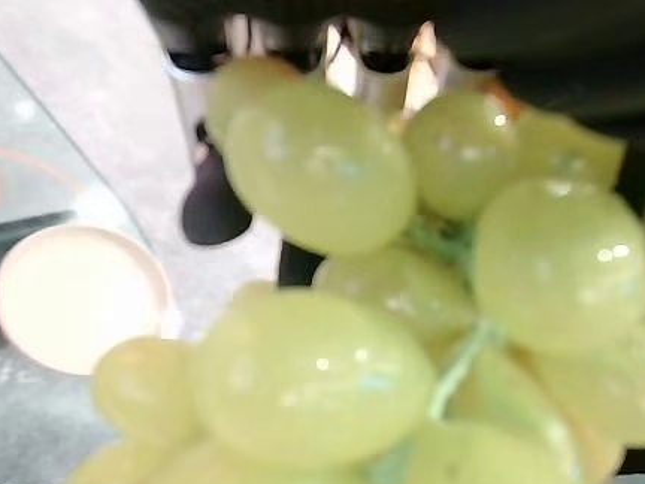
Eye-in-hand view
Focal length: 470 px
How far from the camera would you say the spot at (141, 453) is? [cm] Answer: 9.3 cm
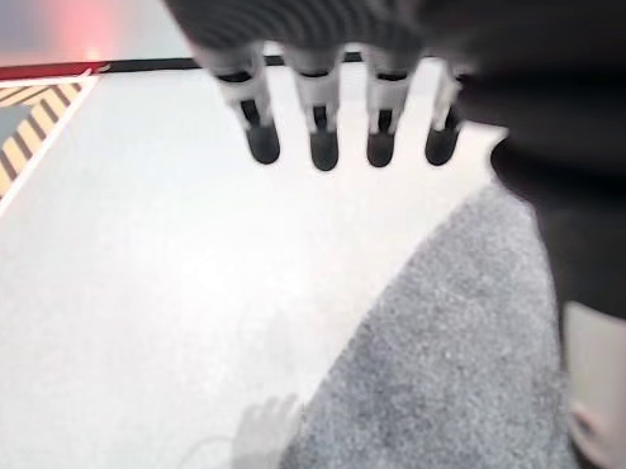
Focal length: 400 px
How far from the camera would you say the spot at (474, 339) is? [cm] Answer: 60.4 cm
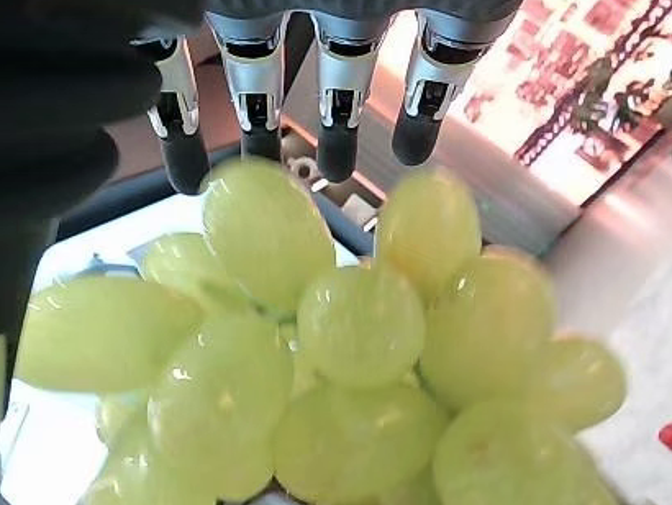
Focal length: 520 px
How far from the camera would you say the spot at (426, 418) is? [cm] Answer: 9.7 cm
